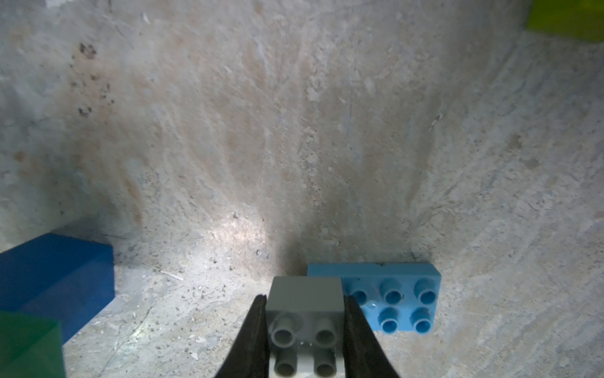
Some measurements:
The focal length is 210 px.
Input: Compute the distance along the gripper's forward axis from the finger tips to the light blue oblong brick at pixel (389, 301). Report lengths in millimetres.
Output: About 6 mm
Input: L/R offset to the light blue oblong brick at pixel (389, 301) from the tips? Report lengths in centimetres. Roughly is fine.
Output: Right: 4 cm
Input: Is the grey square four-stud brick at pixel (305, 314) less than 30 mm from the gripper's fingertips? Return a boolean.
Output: True
